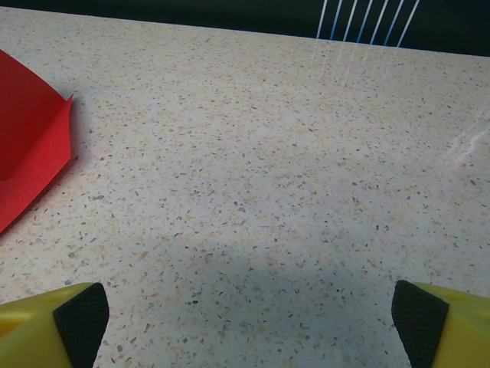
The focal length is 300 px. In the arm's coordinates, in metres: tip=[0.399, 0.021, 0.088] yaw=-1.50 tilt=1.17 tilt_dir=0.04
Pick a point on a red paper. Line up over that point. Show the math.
Red paper: pixel (34, 113)
Going straight down, the gripper lands at: (240, 355)
Gap right in the image ~ -0.167 m
Gap up in the image ~ 0.165 m
Image right, in the arm's axes = (cos(yaw), sin(yaw)) = (cos(-1.50), sin(-1.50)) = (0.071, -0.997)
Image up, in the arm's axes = (-sin(yaw), cos(yaw)) = (0.997, 0.071)
Move = gap right * image right + gap up * image up = -0.167 * (0.071, -0.997) + 0.165 * (0.997, 0.071) = (0.153, 0.178) m
Target = tip + move = (0.399, 0.021) + (0.153, 0.178) = (0.552, 0.199) m
Length of the move = sqrt(0.153**2 + 0.178**2) = 0.235 m
Lined up before moving (within 0.02 m)? 0.235 >= 0.02, so no
